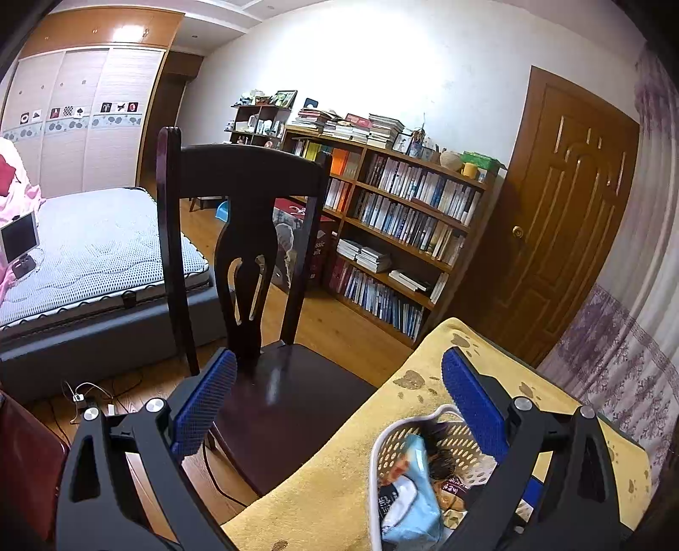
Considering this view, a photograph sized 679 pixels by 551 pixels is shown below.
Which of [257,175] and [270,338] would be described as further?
[270,338]

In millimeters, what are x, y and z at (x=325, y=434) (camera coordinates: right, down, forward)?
(-25, 351, 510)

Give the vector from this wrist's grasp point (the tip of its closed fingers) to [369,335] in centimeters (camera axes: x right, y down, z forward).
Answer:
(20.8, 33.4, 151.2)

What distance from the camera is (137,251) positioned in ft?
3.138

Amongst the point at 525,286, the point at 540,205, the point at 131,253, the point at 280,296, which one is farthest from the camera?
the point at 280,296

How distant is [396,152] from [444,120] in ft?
1.428

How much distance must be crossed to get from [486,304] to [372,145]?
4.125 feet

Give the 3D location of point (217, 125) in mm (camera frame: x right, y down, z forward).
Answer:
(-1670, -2129, 2909)

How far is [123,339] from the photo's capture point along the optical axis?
2.379ft

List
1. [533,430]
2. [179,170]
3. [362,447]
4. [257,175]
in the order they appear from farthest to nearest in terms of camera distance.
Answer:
[257,175]
[179,170]
[362,447]
[533,430]

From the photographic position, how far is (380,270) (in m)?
1.705

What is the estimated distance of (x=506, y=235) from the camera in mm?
1337

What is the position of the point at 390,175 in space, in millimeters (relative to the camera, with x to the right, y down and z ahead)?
(337, -652, 1547)

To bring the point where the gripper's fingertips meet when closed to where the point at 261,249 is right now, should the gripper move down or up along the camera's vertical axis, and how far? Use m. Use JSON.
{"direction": "up", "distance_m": 0.096}

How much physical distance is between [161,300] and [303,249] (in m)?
0.675

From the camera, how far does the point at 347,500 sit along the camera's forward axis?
0.519ft

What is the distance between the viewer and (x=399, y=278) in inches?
65.40

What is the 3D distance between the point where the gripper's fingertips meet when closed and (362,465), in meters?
0.152

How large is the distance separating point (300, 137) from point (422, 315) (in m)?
1.658

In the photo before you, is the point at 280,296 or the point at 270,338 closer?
the point at 270,338

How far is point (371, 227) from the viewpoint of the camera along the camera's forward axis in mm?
1693

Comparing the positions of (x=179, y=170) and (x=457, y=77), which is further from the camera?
(x=457, y=77)

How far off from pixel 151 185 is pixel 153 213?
2.181 meters

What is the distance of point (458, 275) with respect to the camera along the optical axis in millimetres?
1529

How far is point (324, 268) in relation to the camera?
1911 millimetres

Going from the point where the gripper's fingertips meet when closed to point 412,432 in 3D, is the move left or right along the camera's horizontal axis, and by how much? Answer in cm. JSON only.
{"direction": "right", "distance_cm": 6.0}

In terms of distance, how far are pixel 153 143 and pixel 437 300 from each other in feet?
17.132
